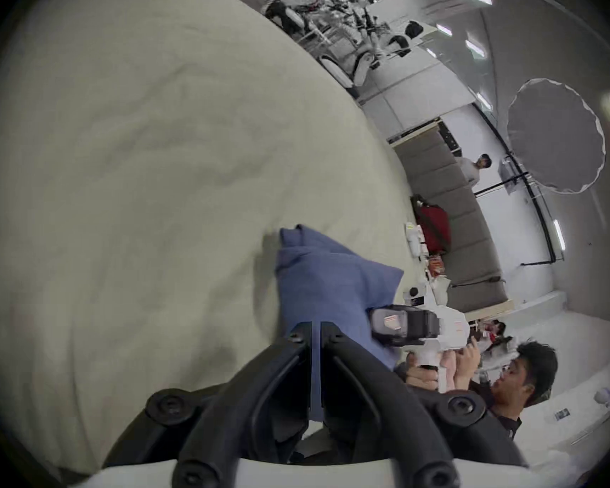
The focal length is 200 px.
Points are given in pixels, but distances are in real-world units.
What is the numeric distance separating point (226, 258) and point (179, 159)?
9.1 centimetres

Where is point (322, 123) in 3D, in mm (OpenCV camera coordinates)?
(36, -257, 380)

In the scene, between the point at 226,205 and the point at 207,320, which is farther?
the point at 226,205

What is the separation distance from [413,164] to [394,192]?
554 mm

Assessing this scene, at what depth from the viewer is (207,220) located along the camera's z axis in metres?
0.14

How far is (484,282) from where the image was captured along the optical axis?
670 millimetres

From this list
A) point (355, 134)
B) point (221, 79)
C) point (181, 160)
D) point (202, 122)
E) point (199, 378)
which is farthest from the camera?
point (355, 134)

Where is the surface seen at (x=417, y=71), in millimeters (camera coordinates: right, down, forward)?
(1734, -2697, 2030)

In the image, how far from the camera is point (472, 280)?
71.5 cm

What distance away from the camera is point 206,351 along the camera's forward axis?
0.371ft

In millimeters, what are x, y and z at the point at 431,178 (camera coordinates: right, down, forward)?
(712, -366, 945)

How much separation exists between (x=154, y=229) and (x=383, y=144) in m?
1.07

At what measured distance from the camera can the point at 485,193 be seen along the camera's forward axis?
126.1cm

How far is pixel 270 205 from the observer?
0.20 metres

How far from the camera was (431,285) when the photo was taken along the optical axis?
0.73m

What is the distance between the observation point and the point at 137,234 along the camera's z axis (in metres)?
0.10

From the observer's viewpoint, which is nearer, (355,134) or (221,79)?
(221,79)

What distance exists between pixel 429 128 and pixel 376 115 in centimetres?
199.8

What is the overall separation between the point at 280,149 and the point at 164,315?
8.80 inches

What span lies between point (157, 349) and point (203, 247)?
0.08 m

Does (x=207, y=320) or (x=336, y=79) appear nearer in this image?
(x=207, y=320)

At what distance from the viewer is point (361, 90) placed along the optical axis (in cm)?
276.6

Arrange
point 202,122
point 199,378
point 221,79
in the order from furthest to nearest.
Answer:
point 221,79 → point 202,122 → point 199,378
